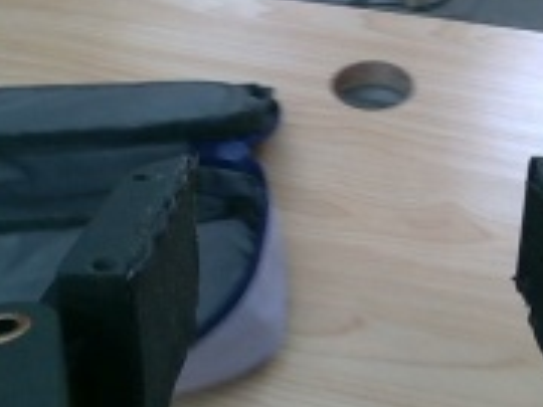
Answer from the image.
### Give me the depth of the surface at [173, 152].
About 30.4 cm.

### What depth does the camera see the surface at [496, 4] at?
About 156.6 cm.

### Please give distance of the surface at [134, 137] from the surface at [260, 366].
About 11.6 cm.

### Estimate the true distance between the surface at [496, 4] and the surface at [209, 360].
About 154.5 cm.

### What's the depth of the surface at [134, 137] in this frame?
About 30.0 cm.

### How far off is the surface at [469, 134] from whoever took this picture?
About 35.3 cm.

